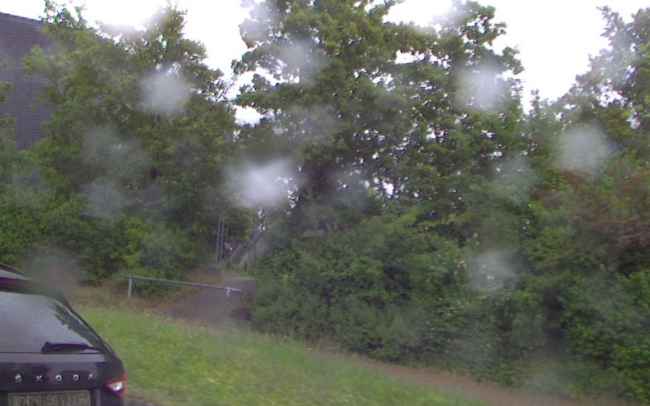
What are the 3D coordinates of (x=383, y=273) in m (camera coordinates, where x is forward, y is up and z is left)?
(17.28, -1.60, -1.35)

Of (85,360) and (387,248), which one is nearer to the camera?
(85,360)

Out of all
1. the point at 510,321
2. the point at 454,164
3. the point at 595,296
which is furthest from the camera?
the point at 454,164

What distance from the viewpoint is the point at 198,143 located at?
2158cm

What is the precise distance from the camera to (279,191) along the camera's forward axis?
19477 mm

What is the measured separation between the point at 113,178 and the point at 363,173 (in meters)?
8.02

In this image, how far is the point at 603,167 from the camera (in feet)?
60.9

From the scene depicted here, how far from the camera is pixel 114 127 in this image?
23.8m

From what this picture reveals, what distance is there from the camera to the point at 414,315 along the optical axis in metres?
16.3

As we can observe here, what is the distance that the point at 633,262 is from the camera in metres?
14.9

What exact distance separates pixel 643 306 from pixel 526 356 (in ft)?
8.95

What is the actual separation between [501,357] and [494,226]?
345 centimetres

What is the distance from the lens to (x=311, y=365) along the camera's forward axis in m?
10.0

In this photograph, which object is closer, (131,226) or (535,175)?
(535,175)

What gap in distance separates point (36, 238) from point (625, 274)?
51.4 ft

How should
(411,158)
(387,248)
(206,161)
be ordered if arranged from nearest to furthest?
(387,248)
(411,158)
(206,161)

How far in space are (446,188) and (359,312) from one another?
4.01 m

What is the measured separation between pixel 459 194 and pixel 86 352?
16628 mm

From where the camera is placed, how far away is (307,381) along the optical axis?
28.8 ft

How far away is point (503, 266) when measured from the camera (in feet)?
56.5

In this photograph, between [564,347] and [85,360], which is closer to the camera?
[85,360]

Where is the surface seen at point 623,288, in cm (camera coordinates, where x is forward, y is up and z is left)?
(1456, -164, -581)

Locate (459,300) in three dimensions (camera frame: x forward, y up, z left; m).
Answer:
(16.07, -2.04, -2.92)
